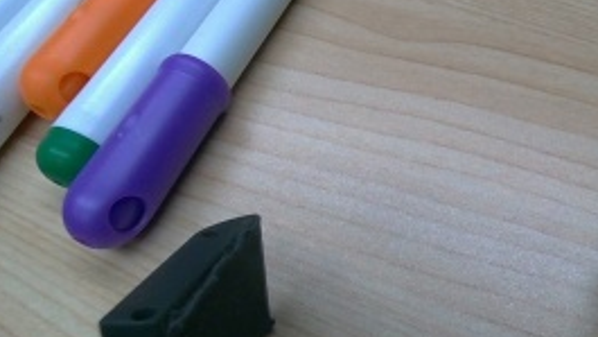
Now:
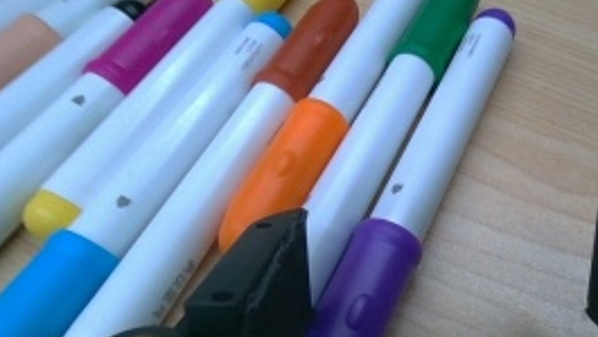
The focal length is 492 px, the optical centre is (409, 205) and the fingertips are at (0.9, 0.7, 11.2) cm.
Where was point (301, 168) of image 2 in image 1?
[110, 25]
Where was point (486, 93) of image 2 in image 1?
out of view
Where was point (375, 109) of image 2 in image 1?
out of view
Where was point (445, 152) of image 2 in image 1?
[262, 4]
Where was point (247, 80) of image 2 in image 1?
out of view
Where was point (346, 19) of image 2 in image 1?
out of view
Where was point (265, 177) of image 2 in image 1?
[69, 31]
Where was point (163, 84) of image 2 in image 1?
out of view
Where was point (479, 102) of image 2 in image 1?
out of view
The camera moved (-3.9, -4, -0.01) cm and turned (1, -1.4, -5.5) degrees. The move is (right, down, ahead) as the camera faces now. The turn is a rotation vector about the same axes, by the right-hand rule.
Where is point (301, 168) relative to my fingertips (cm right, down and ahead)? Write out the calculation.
In image 1: (110, 25)
Lens distortion: small
With the camera's turn undone = (110, 25) rotated by (-1, 1.4, 5.5) degrees = (146, 10)
Disparity in y = 10 − 168 = -158 px
Pixels from centre = 10 − 205 = -195 px
Depth = (focal length × move down − pixels from centre × move ahead) / disparity = (492 × (-4) − (-195) × (-0.01)) / (-158) = (-1968 − 1.95) / (-158) = -1969.95 / (-158) = 12.5 cm
Right of the camera = (x − centre x) × depth / focal length = (301 − 409) × 12.5 / 492 = -2.7 cm
Down from the camera = (y − centre y) × depth / focal length = (168 − 205) × 12.5 / 492 = -0.9 cm
From the fingertips = (right, down, depth) − fingertips = (-2.7, -0.9, 12.5) − (0.9, 0.7, 11.2) = (-3.6, -1.6, 1.3) cm
Between the fingers? no
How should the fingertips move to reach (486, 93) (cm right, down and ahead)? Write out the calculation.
In image 1: out of view, so can't triangulate
Depth ≈ 14.4 cm
Right of the camera = (x − centre x) × depth / focal length = (486 − 409) × 14.4 / 492 = 2.3 cm
Down from the camera = (y − centre y) × depth / focal length = (93 − 205) × 14.4 / 492 = -3.3 cm
From the fingertips = (right, down, depth) − fingertips = (2.3, -3.3, 14.4) − (0.9, 0.7, 11.2) = (1.4, -4.0, 3.2) cm
Between the fingers? no
